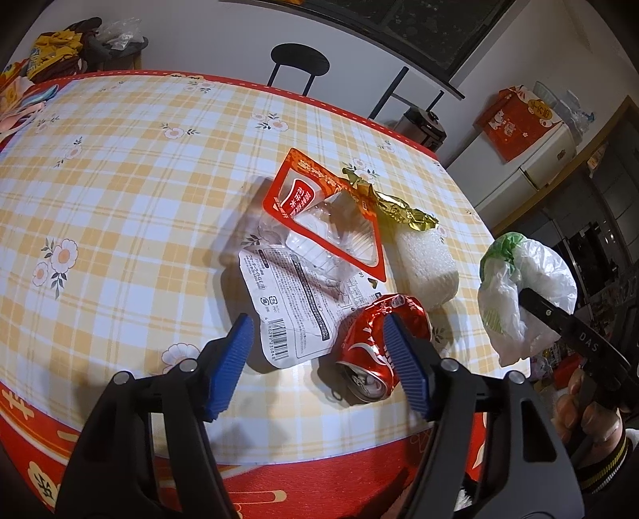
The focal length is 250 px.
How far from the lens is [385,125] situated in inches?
56.91

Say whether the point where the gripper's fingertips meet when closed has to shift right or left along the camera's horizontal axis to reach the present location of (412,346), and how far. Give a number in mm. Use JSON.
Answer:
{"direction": "right", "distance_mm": 34}

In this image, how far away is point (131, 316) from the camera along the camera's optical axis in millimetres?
162

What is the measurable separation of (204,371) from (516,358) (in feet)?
0.80

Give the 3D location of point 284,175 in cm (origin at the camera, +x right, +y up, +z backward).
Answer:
(-3.3, 7.4, -21.5)

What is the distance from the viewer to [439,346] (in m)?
0.28

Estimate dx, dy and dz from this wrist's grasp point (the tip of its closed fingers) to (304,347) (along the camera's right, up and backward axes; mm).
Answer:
(-12, -39, -58)

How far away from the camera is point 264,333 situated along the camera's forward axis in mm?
170

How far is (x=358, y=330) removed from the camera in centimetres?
19.3

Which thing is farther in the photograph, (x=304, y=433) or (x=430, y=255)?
(x=430, y=255)

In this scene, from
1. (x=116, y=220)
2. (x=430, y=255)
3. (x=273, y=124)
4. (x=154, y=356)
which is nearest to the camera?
(x=154, y=356)

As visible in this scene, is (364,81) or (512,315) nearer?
(512,315)

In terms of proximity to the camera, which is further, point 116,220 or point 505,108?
point 505,108

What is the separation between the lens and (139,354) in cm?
15.1

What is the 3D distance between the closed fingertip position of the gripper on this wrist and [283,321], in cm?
5.9

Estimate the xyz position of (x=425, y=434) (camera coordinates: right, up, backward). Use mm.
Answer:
(123, -208, -210)

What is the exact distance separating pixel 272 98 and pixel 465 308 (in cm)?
53.9

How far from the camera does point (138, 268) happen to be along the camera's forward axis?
0.18 meters

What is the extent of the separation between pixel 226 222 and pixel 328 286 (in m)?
0.13

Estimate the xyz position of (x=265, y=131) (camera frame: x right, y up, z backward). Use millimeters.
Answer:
(-88, 204, -359)

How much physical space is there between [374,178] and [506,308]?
310 millimetres

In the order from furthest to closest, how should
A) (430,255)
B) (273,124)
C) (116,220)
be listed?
(273,124), (430,255), (116,220)

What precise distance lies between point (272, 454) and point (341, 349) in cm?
11.4

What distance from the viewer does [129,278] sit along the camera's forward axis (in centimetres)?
17.5

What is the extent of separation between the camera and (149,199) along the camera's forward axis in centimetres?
21.9

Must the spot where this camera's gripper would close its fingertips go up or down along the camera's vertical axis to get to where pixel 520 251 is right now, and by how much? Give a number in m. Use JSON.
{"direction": "up", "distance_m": 0.039}

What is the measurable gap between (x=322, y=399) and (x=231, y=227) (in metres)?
0.19
